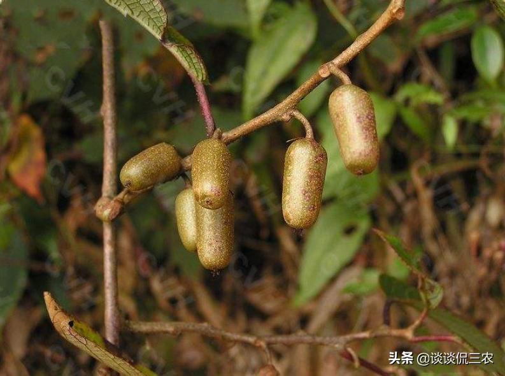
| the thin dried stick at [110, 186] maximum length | 13.4 centimeters. |
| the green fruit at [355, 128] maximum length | 3.1 centimeters. |
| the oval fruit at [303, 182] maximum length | 3.1 centimeters. |
